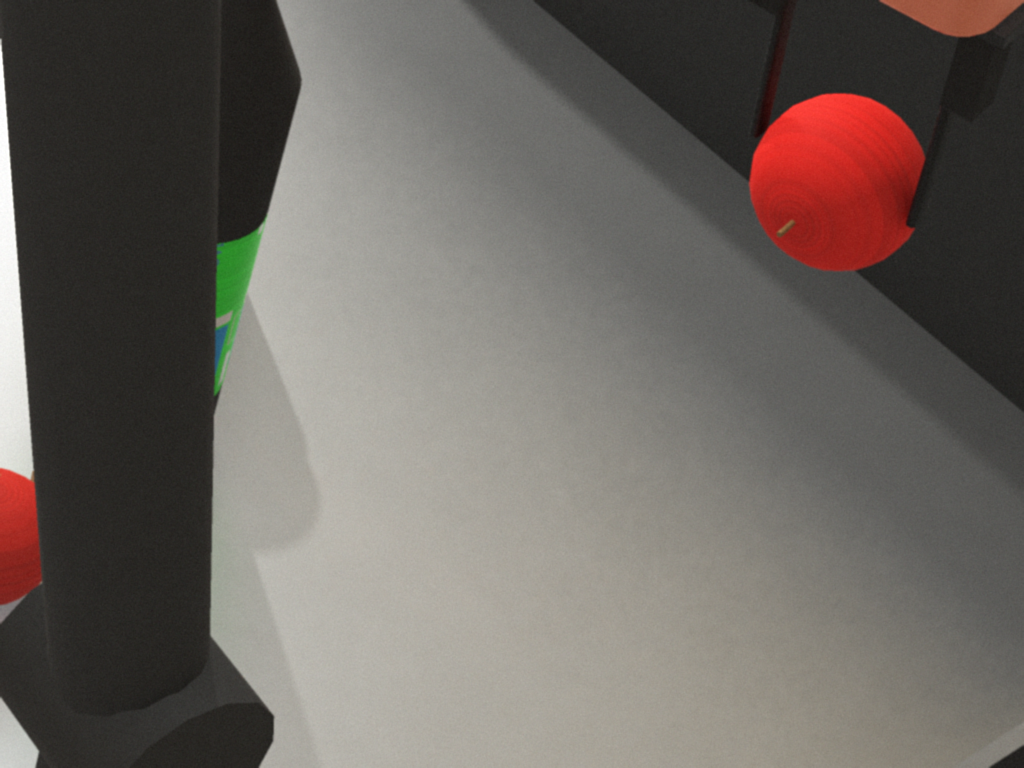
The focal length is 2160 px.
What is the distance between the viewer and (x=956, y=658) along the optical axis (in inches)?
48.52

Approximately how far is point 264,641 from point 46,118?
557 millimetres

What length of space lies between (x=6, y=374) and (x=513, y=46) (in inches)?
22.31

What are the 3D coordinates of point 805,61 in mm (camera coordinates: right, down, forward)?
(203, -223, 1496)

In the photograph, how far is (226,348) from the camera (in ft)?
3.735

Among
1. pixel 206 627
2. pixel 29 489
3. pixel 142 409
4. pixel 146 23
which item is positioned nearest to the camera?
pixel 146 23

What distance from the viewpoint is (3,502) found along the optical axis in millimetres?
1026

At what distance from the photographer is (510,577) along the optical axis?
117.8cm

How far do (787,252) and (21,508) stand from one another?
387 millimetres

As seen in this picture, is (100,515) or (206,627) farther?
(206,627)

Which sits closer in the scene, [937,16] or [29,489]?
[937,16]

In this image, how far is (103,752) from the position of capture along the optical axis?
0.769 metres

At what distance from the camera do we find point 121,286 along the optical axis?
61.4cm

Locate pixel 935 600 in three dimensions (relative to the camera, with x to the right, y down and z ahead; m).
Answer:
(0.248, 0.127, 1.266)

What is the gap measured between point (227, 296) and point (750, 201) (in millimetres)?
548

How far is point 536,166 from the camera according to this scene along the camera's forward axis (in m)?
1.498

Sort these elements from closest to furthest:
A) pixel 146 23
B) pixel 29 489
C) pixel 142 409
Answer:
pixel 146 23 → pixel 142 409 → pixel 29 489

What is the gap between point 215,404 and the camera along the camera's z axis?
3.846ft

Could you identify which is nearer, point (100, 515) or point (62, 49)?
point (62, 49)

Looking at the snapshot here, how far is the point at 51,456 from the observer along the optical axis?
68.0cm

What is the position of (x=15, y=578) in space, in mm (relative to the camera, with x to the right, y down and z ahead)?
(-236, 93, 1027)

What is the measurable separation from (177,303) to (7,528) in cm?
42.6

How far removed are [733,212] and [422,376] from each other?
33.8 cm
